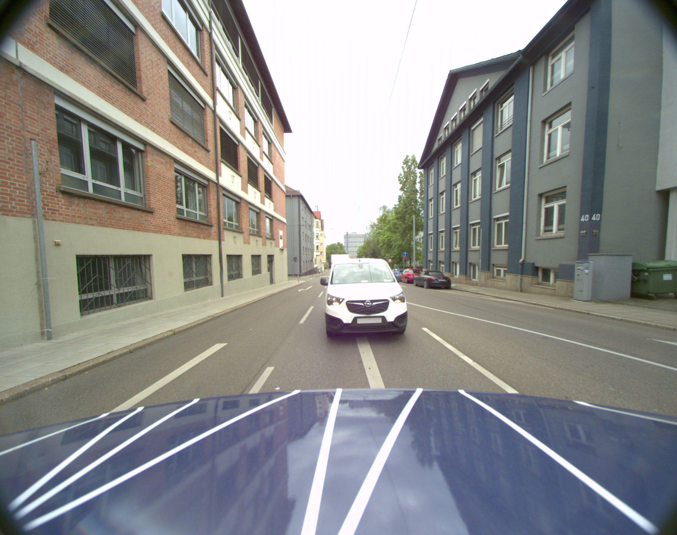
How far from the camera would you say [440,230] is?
24.8 meters

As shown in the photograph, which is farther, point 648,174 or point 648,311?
point 648,174

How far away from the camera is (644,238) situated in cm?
992

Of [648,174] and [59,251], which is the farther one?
[648,174]

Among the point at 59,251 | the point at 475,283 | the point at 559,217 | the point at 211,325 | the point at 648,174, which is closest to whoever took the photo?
the point at 59,251

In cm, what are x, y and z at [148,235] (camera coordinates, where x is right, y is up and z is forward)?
(-651, 118, 810)

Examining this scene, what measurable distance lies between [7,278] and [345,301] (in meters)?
6.62

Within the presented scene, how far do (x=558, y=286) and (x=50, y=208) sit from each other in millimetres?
17972

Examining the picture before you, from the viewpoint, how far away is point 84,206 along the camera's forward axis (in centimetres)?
609

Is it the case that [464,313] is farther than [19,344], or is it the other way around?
[464,313]

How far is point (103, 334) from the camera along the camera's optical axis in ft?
20.1

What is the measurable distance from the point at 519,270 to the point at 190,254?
17201mm

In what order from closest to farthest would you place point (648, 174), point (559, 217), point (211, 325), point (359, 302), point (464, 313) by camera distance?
point (359, 302) → point (211, 325) → point (464, 313) → point (648, 174) → point (559, 217)

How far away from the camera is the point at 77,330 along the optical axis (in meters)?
5.84

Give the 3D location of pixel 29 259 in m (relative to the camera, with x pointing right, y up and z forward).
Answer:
(-6.47, 0.23, 4.96)

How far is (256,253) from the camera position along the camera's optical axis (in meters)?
18.3

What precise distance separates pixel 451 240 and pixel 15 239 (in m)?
24.5

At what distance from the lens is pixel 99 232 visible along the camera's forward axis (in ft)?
21.2

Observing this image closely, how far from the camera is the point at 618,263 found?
9280mm

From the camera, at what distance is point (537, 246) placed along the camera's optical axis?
41.4 ft

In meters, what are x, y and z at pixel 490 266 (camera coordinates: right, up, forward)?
(10.49, 0.27, 16.50)

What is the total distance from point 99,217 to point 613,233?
719 inches

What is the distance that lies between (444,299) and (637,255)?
25.4ft
